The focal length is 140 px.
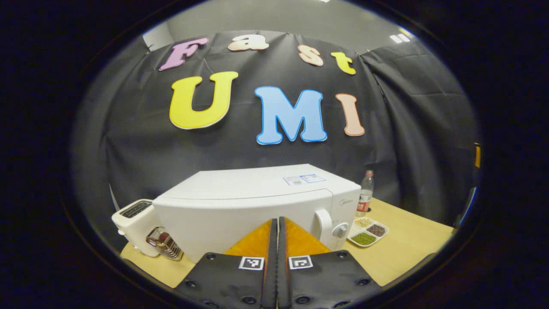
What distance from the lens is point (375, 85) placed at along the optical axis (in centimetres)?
81.6

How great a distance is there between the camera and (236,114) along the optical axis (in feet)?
1.857

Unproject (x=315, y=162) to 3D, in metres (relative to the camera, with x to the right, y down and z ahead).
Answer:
(0.203, 0.034, 0.658)

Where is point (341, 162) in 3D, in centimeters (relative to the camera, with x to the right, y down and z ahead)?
(36.2, 3.4, 68.8)

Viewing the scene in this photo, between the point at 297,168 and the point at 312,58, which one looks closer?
the point at 297,168

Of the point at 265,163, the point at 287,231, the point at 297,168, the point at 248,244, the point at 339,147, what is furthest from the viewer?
the point at 339,147

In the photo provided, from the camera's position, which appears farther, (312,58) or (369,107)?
(369,107)

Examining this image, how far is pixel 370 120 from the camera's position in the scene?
0.763 m

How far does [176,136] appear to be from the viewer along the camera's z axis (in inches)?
19.29

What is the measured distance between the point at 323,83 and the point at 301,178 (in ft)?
2.326

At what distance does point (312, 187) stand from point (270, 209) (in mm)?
100

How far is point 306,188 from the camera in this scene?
0.832 ft

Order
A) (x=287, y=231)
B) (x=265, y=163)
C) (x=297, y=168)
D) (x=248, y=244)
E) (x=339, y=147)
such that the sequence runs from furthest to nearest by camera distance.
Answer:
(x=339, y=147)
(x=265, y=163)
(x=297, y=168)
(x=287, y=231)
(x=248, y=244)

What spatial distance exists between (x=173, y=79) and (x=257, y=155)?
26.78 inches

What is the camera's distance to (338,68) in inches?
28.96

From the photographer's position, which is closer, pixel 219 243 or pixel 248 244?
pixel 248 244

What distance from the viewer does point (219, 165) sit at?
0.557 m

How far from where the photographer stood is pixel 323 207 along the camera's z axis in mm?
218

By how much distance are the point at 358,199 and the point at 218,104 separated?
0.640 meters

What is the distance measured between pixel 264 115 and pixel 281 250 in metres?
0.597

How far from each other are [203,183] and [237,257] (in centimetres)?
27.9

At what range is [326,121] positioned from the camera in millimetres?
681

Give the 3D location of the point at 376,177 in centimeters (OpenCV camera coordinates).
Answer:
(68.3, 15.7, 73.2)
